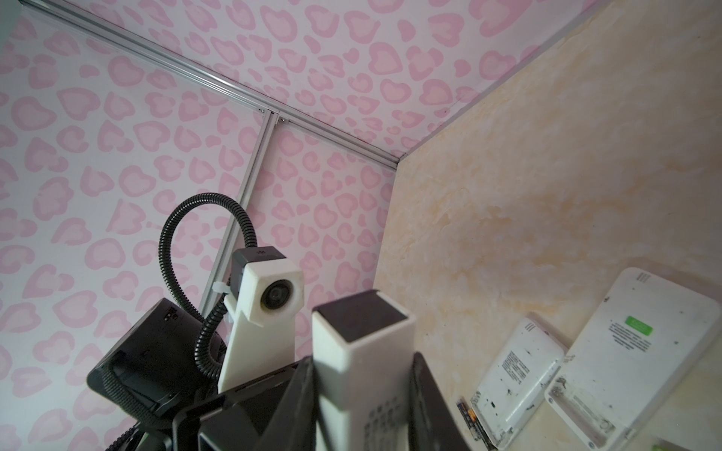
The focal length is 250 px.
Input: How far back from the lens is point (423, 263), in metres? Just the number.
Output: 0.507
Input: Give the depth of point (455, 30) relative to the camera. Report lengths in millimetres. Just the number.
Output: 421
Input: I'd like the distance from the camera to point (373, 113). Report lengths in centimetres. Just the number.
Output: 65.9
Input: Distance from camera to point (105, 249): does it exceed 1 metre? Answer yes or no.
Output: no
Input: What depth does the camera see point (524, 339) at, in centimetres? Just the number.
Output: 26.9
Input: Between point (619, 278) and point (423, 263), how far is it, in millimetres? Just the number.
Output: 310
